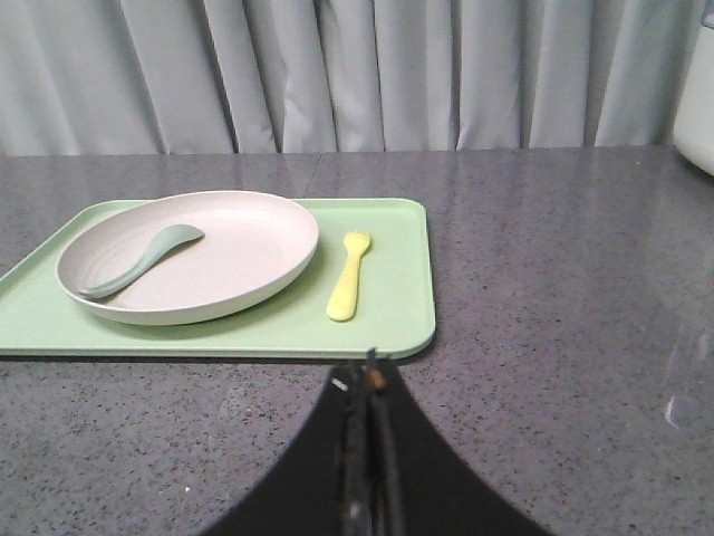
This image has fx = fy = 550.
Depth-wise, the point at (520, 485) or the point at (526, 117): which comes first? Tell me briefly.
Answer: The point at (520, 485), it seems.
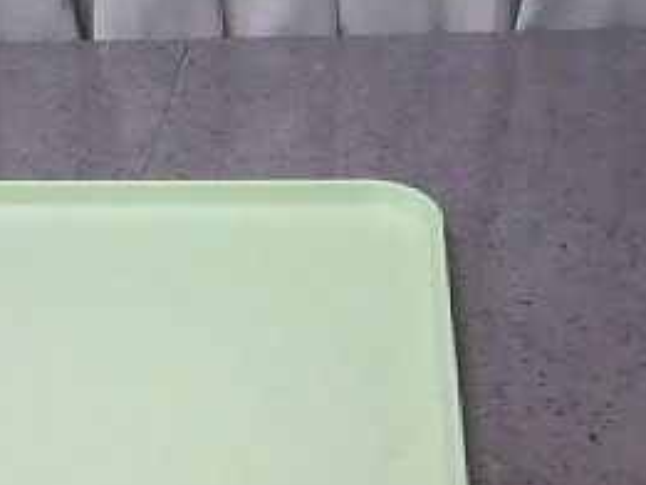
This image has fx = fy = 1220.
Depth-wise, the point at (75, 246) or the point at (223, 157): which comes first? Tell me briefly.
Answer: The point at (75, 246), it seems.
